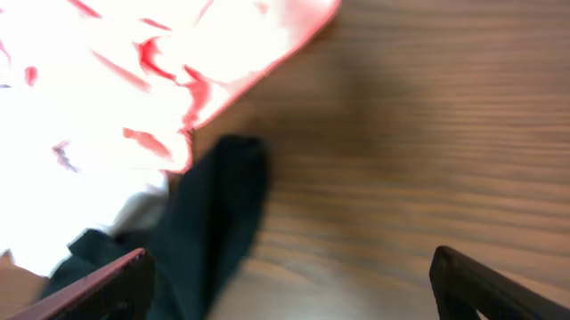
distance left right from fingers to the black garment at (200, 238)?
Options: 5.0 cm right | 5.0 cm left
5.0 cm left
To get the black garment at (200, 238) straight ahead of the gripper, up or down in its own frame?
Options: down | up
down
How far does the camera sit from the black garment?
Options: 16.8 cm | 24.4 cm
16.8 cm
